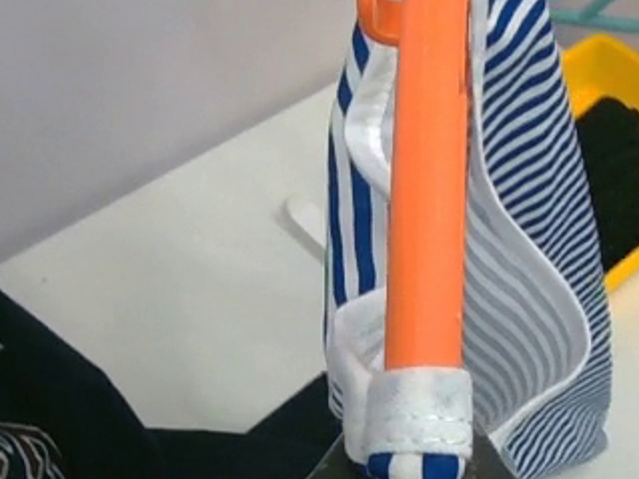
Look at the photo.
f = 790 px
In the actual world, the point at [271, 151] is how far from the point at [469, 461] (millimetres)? 800
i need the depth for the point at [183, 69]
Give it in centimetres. 82.2
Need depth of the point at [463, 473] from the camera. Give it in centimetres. 10.2
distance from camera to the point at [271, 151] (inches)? 35.1
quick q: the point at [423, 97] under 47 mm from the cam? No.
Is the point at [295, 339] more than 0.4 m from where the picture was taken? Yes.
